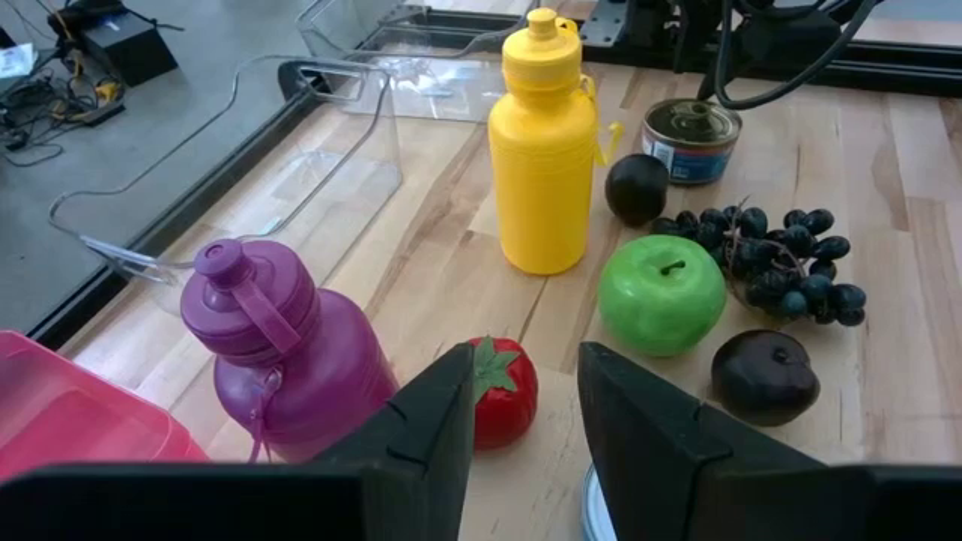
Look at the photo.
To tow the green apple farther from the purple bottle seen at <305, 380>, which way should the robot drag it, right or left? Right
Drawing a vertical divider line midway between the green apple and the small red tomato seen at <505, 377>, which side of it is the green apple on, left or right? Right
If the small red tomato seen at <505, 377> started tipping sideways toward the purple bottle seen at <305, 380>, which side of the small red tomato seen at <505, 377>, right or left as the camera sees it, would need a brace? Left
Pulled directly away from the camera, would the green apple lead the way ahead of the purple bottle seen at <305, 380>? Yes
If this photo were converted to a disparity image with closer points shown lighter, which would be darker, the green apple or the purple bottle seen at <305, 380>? The green apple
